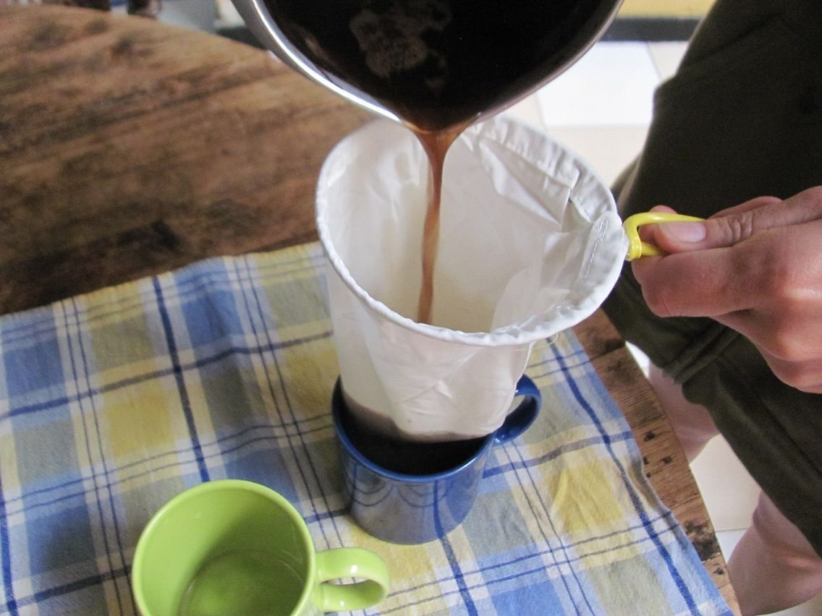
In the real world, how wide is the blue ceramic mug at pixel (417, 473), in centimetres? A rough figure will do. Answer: 9 centimetres.
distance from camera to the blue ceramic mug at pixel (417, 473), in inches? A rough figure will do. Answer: 22 inches.
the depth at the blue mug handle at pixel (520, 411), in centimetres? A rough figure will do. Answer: 60 centimetres.
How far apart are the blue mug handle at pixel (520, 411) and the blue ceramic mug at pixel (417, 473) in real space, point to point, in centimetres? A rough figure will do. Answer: 7 centimetres.
